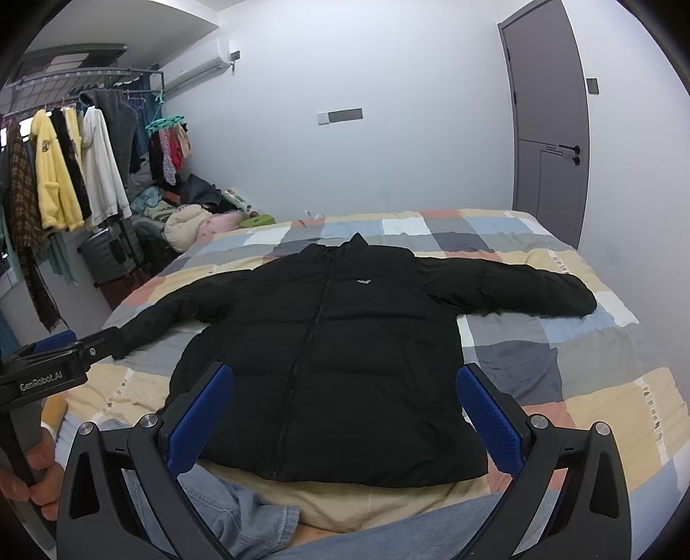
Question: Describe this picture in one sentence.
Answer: A black puffer jacket lies spread out on a bed with a colourful patchwork-patterned cover, with gripper jaws in the foreground, hanging clothes on the left and a grey door on the right.

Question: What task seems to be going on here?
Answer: Someone seems to be using a hand-held gripper to fold a jacket laid out on a bed.

Question: Depth comparison between pixel (433, 113) and pixel (313, 446): which is farther? Tell me briefly.
Answer: That's pixel (433, 113).

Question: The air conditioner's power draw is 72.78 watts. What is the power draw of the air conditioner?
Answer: The air conditioner's power draw is 72.78 watts.

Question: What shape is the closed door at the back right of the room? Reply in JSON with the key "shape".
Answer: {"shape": "rectangular"}

